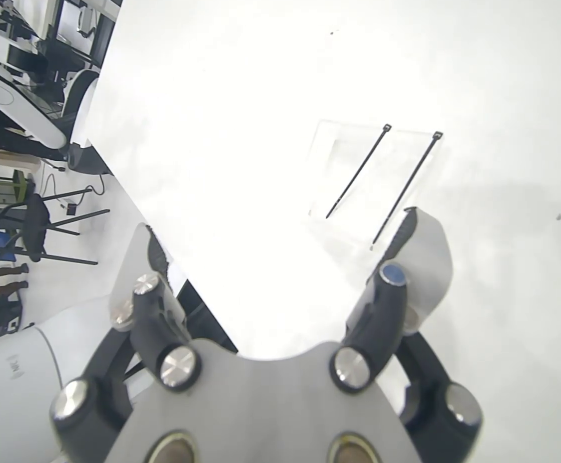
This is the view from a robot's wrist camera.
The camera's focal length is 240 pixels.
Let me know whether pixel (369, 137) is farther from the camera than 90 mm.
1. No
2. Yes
2.

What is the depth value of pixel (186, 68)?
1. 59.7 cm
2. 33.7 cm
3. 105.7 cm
2.

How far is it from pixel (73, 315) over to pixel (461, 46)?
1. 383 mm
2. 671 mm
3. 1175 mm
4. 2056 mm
2.

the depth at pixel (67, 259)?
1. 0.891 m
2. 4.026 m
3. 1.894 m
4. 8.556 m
3.

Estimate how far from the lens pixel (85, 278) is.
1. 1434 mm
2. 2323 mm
2.

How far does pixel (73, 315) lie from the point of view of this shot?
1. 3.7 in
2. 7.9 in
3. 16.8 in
3.

